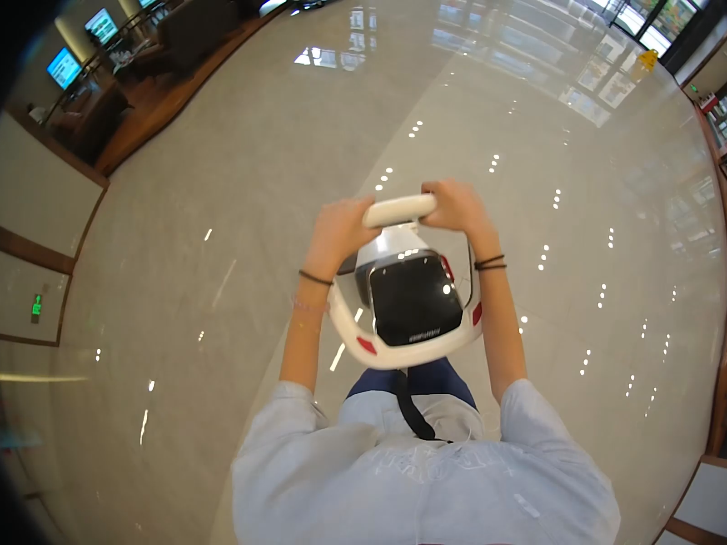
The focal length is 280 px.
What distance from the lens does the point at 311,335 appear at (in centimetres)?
37.2

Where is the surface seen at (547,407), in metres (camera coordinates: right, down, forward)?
(0.227, 0.170, 0.265)

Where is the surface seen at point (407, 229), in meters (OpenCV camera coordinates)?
(0.101, -0.099, 0.634)

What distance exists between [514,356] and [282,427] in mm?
328

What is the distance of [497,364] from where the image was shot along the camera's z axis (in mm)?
354

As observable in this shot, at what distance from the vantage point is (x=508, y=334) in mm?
351

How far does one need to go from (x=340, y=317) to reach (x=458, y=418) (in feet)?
1.068

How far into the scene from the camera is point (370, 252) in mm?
571

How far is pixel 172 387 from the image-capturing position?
1.410 metres

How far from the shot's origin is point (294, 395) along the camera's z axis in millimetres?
351

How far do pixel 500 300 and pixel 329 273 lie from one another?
0.243 m

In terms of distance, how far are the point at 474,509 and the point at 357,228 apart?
367 mm

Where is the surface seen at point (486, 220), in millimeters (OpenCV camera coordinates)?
(173, -75, 365)

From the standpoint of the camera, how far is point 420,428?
439 mm

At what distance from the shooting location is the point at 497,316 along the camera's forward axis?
1.183 feet

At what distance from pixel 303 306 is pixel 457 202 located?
0.851ft

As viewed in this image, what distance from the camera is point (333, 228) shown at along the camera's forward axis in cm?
38.7

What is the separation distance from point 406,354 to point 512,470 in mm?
235
